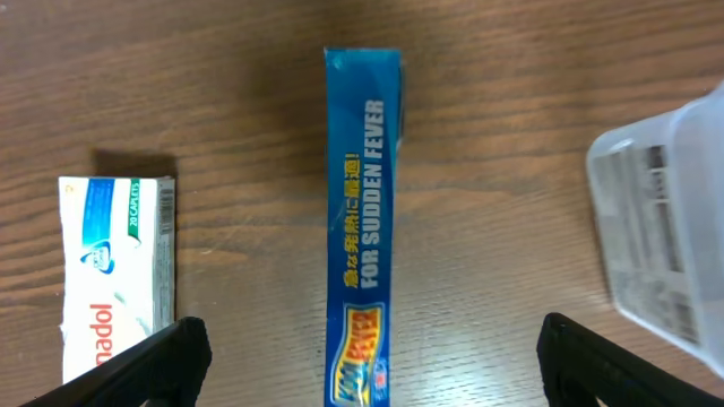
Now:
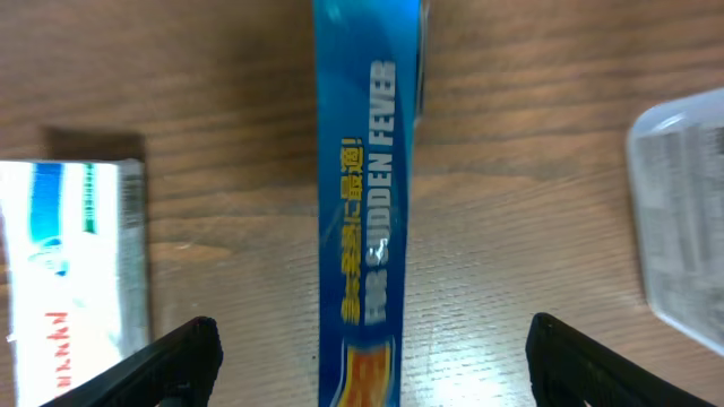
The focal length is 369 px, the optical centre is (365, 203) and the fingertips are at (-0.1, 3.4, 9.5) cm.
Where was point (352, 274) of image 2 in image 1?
[352, 252]
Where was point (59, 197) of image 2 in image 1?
[109, 206]
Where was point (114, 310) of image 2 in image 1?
[149, 304]
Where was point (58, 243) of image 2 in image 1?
[106, 245]
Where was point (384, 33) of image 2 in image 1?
[375, 80]
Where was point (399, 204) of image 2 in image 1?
[387, 201]
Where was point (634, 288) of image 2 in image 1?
[600, 289]
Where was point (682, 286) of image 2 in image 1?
[635, 282]
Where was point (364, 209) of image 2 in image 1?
[361, 204]
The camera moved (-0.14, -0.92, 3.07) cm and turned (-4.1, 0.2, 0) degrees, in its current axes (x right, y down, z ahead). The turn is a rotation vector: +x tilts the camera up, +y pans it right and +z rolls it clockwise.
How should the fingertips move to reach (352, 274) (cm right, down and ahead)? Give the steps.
Same point in image 1: (352, 252)
Lens distortion: small
With the camera's turn undone = (352, 252) rotated by (4.1, -0.2, 0) degrees = (351, 225)
Shift in y = 225 - 274 = -49 px
Pixels from centre = 225 - 203 = 22 px
Depth = (focal length * move down - pixels from centre * move ahead) / shift = (369 * (-0.92) - 22 * 3.07) / (-49) = (-339.48 - 67.54) / (-49) = -407.02 / (-49) = 8.3 cm
Right of the camera = (x - centre x) * depth / focal length = (352 - 365) * 8.3 / 369 = -0.3 cm
Down from the camera = (y - centre y) * depth / focal length = (274 - 203) * 8.3 / 369 = 1.6 cm
Offset = (right, down, depth) - fingertips = (-0.3, 1.6, 8.3) - (-0.1, 3.4, 9.5) = (-0.2, -1.8, -1.2) cm
Between the fingers? no
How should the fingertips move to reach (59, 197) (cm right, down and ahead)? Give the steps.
Same point in image 1: (109, 206)
Lens distortion: small
With the camera's turn undone = (109, 206) rotated by (4.1, -0.2, 0) degrees = (107, 180)
Shift in x = 107 - 59 = 48 px
Pixels from centre = 107 - 365 = -258 px
Depth = (focal length * move right - pixels from centre * move ahead) / shift = (369 * (-0.14) - (-258) * 3.07) / 48 = (-51.66 - (-792.06)) / 48 = 740.4 / 48 = 15.4 cm
Right of the camera: about -13.0 cm
Down from the camera: about -0.3 cm
Offset = (right, down, depth) - fingertips = (-13.0, -0.3, 15.4) - (-0.1, 3.4, 9.5) = (-12.9, -3.7, 5.9) cm
Between the fingers? no
